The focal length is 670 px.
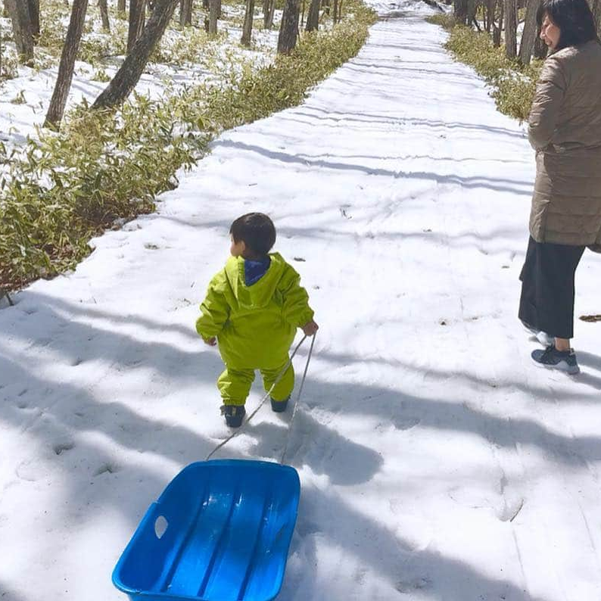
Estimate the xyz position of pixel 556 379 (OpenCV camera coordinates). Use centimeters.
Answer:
(137, 42, 357)

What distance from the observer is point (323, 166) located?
24.6 feet

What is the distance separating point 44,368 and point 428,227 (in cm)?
343

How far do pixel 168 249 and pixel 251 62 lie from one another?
402 inches

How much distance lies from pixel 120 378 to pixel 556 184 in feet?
8.03

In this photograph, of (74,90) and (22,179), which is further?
(74,90)

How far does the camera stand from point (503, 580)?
7.73 ft

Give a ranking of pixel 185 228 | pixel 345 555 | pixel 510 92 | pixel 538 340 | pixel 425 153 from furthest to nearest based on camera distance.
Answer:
1. pixel 510 92
2. pixel 425 153
3. pixel 185 228
4. pixel 538 340
5. pixel 345 555

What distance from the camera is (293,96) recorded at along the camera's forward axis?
452 inches

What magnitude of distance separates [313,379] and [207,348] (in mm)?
677

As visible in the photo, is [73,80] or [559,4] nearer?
[559,4]

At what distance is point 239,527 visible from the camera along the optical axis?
2.51m

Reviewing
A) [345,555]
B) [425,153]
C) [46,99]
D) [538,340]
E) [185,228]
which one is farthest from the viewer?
[46,99]

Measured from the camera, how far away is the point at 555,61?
3.14m

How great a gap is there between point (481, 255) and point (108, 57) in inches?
489

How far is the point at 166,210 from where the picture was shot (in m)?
5.92

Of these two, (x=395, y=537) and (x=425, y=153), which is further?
(x=425, y=153)

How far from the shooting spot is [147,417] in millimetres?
3222

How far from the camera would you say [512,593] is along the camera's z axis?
231 centimetres

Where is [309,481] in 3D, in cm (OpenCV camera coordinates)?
(4, 75, 284)

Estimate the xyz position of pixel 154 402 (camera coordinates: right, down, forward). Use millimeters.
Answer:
(-715, 498, 3340)

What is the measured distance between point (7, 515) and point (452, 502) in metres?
1.72

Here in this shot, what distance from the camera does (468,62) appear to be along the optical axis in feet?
64.8
